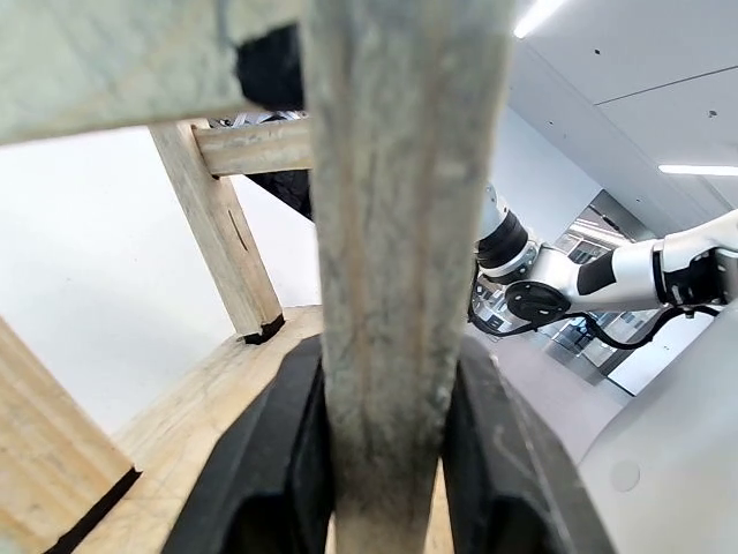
Q: Which is nearer in depth, point (634, 290) or point (409, 451)?
A: Out of point (634, 290) and point (409, 451), closest to the camera is point (409, 451).
Q: Is point (458, 31) less than 6 centimetres out from the lens? Write 1 for yes and 0 for no.
A: 1
Q: Let me know the depth of point (366, 259).
A: From the viewpoint of this photo, point (366, 259) is 5 centimetres away.
Q: What's the camera's distance to point (408, 454)?
A: Point (408, 454) sits 7 centimetres from the camera.
Q: Checking: how far is point (465, 386) from my camera right now?
A: The camera is separated from point (465, 386) by 6 centimetres.
Q: Depth of point (236, 152) from the viewer?
A: Point (236, 152) appears at a camera distance of 21 centimetres.
